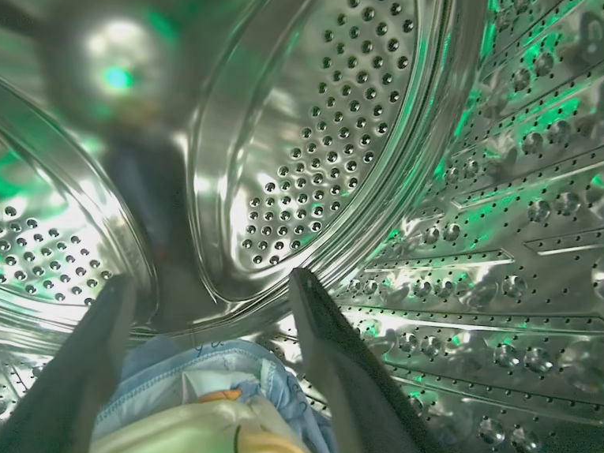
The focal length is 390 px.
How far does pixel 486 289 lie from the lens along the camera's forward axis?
273mm

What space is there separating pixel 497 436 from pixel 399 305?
10.4cm

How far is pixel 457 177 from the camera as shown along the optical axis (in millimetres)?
316

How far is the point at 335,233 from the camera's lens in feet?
1.191

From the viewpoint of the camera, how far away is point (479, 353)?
260 millimetres

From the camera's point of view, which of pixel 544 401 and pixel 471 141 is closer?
pixel 544 401

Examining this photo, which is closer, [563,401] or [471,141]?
[563,401]

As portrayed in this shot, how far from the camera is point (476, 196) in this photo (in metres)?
0.300

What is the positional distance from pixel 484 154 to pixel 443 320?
119 mm

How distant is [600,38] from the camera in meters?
0.231

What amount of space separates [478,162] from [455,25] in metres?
0.103

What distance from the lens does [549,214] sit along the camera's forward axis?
0.843ft

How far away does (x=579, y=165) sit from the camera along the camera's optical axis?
0.246 meters

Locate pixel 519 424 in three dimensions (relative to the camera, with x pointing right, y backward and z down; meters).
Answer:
(0.110, -0.226, 0.102)

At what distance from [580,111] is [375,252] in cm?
16.9

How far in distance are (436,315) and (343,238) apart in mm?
104

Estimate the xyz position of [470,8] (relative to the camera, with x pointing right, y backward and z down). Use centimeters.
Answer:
(11.9, -29.6, -15.6)

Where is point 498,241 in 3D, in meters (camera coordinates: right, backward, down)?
(0.124, -0.279, 0.009)

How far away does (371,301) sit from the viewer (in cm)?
33.1

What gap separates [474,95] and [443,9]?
6.9cm
